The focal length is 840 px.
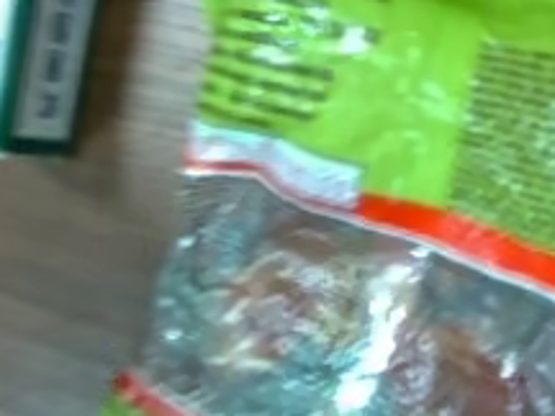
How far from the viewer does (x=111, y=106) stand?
10.11 inches

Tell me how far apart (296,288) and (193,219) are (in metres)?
0.034

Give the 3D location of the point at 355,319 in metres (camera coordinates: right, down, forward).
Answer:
(0.018, 0.026, 0.192)

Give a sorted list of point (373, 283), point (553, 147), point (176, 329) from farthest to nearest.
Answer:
point (176, 329) > point (373, 283) > point (553, 147)

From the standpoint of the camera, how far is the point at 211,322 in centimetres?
21.3

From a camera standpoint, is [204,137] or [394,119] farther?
[204,137]

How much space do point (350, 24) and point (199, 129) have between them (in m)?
0.049

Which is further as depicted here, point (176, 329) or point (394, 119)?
point (176, 329)

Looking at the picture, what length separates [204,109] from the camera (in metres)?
0.207

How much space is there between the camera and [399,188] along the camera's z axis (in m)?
0.182

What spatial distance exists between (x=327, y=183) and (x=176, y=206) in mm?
70

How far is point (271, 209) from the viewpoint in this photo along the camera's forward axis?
20.1 cm

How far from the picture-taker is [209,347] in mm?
213

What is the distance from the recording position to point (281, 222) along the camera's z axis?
199 millimetres

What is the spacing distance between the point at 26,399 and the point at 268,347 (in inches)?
4.35

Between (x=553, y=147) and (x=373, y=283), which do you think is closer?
(x=553, y=147)

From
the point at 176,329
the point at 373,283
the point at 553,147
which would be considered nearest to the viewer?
the point at 553,147

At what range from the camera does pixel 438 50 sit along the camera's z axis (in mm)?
174

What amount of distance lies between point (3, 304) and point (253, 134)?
12.6 centimetres

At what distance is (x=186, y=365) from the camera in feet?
0.713

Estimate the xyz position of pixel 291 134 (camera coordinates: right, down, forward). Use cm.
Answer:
(0.3, -1.7, 19.3)

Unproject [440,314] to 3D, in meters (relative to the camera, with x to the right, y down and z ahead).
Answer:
(0.036, 0.023, 0.182)

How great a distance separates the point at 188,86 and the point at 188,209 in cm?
4.7
